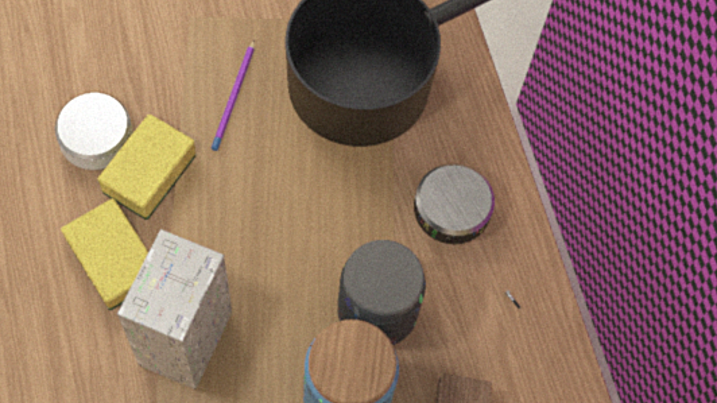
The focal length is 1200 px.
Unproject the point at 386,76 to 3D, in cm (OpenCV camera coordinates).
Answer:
(3.2, -14.6, 140.3)

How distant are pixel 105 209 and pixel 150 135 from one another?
0.318ft

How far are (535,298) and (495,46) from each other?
925 millimetres

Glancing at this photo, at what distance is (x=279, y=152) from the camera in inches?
53.57

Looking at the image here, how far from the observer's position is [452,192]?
131.6cm

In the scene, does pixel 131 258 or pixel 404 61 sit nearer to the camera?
pixel 131 258

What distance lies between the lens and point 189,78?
1394 mm

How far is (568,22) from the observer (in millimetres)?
1765

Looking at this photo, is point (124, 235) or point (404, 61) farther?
point (404, 61)

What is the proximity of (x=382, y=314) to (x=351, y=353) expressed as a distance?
0.074m

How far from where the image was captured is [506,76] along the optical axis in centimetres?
212.8

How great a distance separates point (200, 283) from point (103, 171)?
0.831 feet

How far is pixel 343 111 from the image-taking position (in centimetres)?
129.0

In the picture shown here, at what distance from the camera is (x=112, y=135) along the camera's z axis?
1.323 metres

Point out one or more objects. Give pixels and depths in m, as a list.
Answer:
- can (92, 130): 1.325 m
- pot (378, 50): 1.416 m
- pencil (233, 97): 1.377 m

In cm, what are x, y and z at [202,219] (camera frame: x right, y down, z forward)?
(-17.2, 1.9, 132.3)

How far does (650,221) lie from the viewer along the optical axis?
1625mm
